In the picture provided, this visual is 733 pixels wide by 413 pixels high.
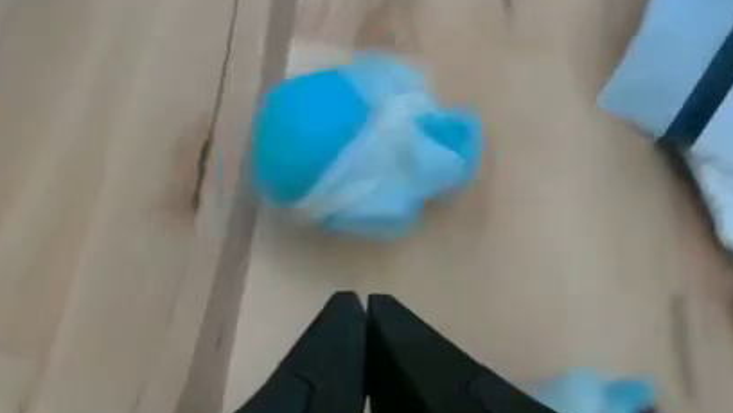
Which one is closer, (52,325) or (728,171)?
(52,325)

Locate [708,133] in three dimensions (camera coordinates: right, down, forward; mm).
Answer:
(99, -21, 179)

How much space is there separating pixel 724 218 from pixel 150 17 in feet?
0.590

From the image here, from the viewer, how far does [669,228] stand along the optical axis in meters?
0.177

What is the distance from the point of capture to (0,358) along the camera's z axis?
13.2 centimetres

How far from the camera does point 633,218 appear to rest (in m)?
0.177

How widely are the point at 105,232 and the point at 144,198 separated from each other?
0.014m

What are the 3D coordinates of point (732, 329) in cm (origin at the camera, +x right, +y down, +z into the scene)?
(10.0, 3.4, 16.7)

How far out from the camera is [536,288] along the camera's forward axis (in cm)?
16.3

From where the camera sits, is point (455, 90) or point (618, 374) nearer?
point (618, 374)

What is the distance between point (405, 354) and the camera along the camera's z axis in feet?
0.259

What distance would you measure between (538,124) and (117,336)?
0.445 ft

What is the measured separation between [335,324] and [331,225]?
0.196 feet

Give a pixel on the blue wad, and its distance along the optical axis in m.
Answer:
(356, 148), 0.139 m

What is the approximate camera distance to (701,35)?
18.1 cm

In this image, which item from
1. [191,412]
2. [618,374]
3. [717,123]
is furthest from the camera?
[717,123]

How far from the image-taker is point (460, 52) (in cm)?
19.1

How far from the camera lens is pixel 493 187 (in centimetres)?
17.3
